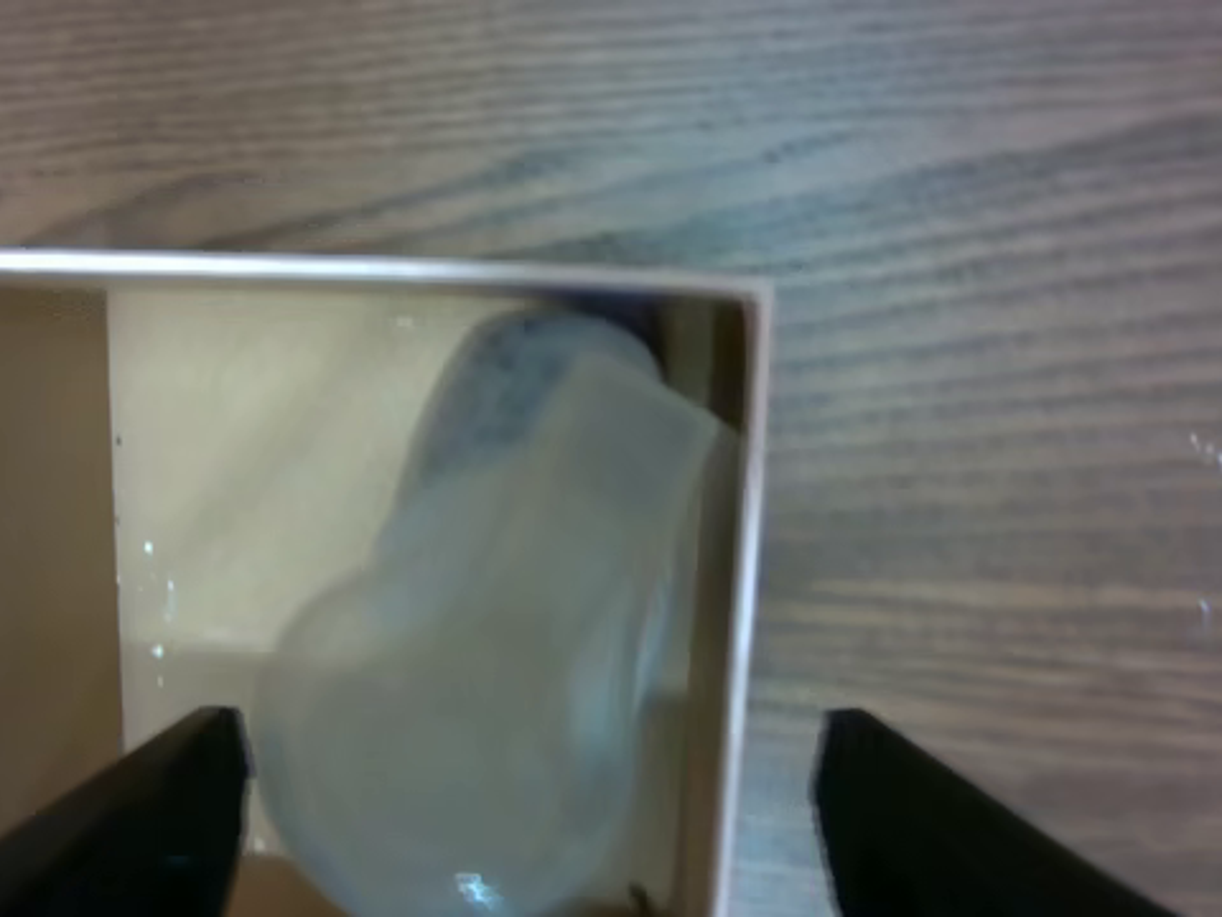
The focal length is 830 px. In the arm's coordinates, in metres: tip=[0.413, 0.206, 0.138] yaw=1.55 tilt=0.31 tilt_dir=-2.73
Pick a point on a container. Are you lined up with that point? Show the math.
Container: pixel (57, 421)
Spot straight below the gripper: (587, 502)
Gap right in the picture ≈ -0.152 m
Gap up in the picture ≈ 0.023 m
Picture right, in the arm's axes = (cos(yaw), sin(yaw)) = (cos(1.55), sin(1.55)) = (0.021, 1.000)
Picture up, in the arm's axes = (-sin(yaw), cos(yaw)) = (-1.000, 0.021)
Move = gap right × picture right + gap up × picture up = -0.152 × (0.021, 1.000) + 0.023 × (-1.000, 0.021) = (-0.026, -0.152) m
Goal = tip + move = (0.413, 0.206) + (-0.026, -0.152) = (0.387, 0.054) m
Distance to move = √((-0.026)² + (-0.152)²) = 0.154 m
Lined up (within 0.02 m)? 0.154 ≥ 0.02, so no
